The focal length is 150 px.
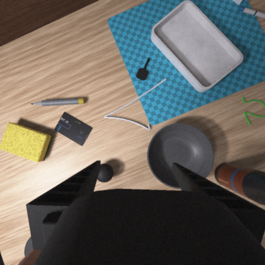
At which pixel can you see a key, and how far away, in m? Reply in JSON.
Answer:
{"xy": [143, 72], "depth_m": 0.381}

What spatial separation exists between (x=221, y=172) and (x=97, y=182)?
0.924ft

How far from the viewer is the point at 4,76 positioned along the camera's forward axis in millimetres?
391

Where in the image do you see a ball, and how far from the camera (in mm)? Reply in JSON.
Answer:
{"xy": [105, 173], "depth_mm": 333}

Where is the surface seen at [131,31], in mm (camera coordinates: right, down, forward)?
(-3, -255, 391)

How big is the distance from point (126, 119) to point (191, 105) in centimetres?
16.0

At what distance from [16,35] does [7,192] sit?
0.711 meters

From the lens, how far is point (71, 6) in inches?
26.44

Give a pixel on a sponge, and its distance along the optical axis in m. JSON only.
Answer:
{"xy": [26, 142], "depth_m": 0.351}

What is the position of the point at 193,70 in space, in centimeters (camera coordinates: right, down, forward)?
(14.7, -15.0, 38.1)

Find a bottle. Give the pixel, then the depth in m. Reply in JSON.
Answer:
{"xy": [258, 186], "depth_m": 0.253}

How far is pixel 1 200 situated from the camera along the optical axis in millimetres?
372

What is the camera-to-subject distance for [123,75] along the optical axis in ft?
1.272

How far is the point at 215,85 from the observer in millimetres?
381

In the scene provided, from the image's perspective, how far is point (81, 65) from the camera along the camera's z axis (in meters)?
0.390

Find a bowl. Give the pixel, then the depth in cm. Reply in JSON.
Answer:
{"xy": [180, 150], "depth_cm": 37.2}

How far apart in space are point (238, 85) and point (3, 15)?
0.863 m

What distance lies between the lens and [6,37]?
2.195 ft

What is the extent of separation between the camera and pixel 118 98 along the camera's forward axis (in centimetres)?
38.4

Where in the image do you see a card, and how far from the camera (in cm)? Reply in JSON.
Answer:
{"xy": [73, 128], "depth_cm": 38.0}
